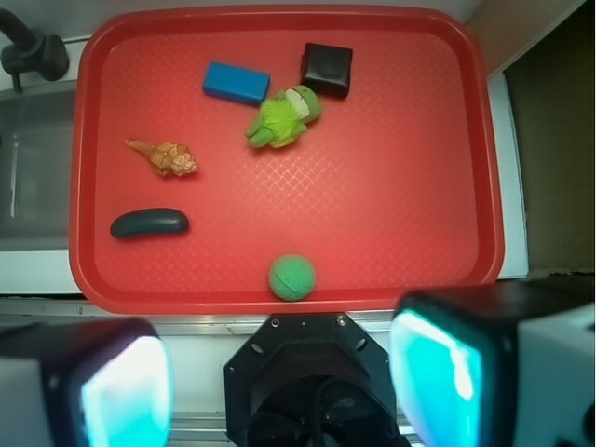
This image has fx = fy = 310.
point (78, 119) distance from the shell at (165, 156): 106 millimeters
depth reading for the shell at (165, 156): 273 millimeters
point (52, 264) distance from viewpoint: 293 millimeters
